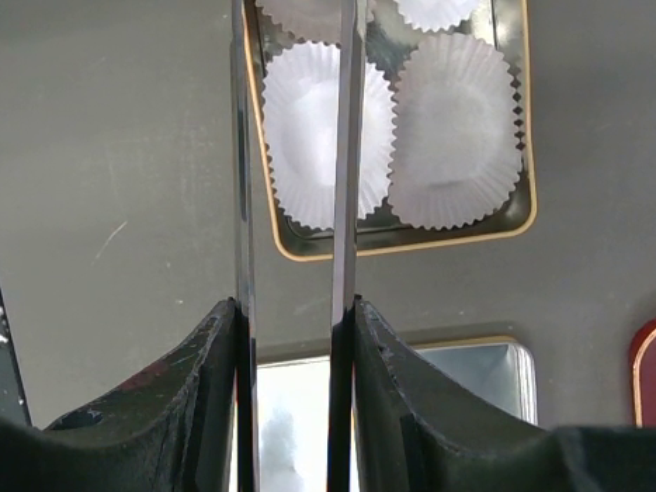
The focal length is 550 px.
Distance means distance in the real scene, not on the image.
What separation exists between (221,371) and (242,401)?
1.20 inches

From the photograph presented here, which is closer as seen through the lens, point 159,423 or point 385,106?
point 159,423

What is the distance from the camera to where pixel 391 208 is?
0.270 meters

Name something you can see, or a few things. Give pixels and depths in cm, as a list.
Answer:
- gold tin [395,248]: 26.2 cm

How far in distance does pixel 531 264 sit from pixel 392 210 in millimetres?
88

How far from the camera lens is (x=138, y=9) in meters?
0.271

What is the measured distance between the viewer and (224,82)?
10.94 inches

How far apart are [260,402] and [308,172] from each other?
0.137 metres

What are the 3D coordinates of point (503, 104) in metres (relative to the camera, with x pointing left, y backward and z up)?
(-0.081, -0.256, 0.066)

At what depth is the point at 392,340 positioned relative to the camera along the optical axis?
0.115 meters

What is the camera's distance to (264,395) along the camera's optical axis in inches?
12.30

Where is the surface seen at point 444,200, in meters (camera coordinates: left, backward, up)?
(-0.057, -0.271, 0.022)

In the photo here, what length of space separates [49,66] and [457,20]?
0.205m

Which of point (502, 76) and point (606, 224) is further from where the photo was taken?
point (606, 224)

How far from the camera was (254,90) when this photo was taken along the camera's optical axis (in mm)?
239

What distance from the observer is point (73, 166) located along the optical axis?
11.37 inches

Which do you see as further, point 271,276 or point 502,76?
point 271,276

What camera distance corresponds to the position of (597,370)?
30.5 centimetres
